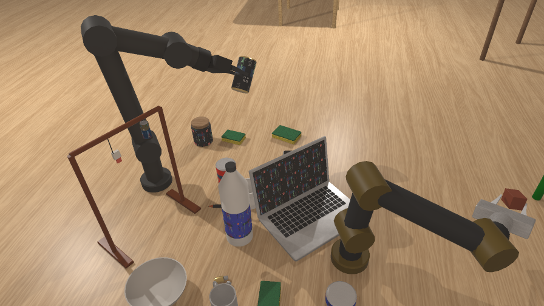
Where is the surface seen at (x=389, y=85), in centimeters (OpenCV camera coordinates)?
(62.2, -35.5, 202.8)

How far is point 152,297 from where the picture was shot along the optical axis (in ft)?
3.627

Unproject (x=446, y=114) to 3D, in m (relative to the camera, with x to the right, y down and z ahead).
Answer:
(0.821, -0.181, 1.801)

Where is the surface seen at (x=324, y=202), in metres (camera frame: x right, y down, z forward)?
(0.187, 0.176, 1.366)

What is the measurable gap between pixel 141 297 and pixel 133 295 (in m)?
0.024

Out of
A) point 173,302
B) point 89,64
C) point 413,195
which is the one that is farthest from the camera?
point 89,64

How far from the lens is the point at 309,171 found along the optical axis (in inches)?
54.00

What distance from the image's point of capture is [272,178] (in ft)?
4.220

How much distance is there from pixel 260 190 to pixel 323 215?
0.239 m

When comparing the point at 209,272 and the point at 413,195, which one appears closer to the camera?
the point at 413,195

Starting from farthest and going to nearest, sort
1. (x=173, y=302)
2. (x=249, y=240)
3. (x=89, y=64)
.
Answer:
(x=89, y=64) → (x=249, y=240) → (x=173, y=302)

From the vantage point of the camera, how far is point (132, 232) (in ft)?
4.272

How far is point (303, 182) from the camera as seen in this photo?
1374mm

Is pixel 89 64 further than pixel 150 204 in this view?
Yes

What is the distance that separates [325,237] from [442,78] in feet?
4.287

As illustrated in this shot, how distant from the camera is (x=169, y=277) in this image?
1.152m

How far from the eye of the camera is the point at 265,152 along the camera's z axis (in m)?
1.623

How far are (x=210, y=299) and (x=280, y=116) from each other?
1.017m

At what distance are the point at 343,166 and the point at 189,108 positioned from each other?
2.753 ft

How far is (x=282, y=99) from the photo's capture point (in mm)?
1952

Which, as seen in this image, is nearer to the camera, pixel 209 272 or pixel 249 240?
pixel 209 272

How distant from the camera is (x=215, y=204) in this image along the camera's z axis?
4.509 ft

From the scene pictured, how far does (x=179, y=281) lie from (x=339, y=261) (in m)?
0.478
